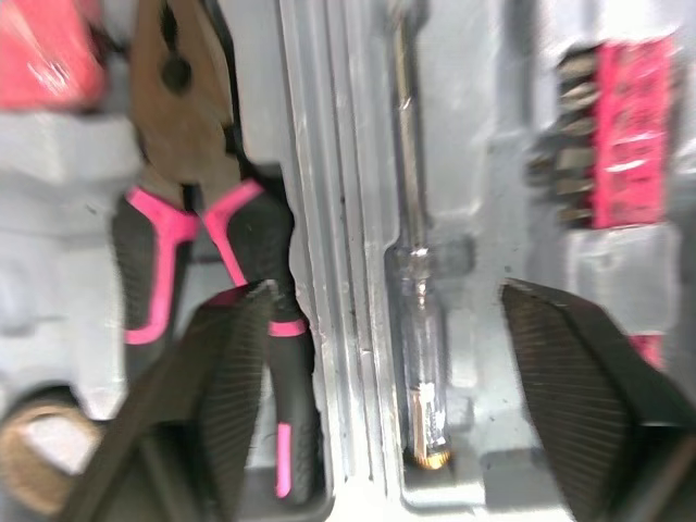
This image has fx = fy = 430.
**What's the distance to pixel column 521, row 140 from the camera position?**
117 mm from the camera.

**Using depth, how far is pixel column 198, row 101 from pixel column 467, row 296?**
Close to 92 mm.

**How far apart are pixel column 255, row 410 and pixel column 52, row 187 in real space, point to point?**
85 mm or so.

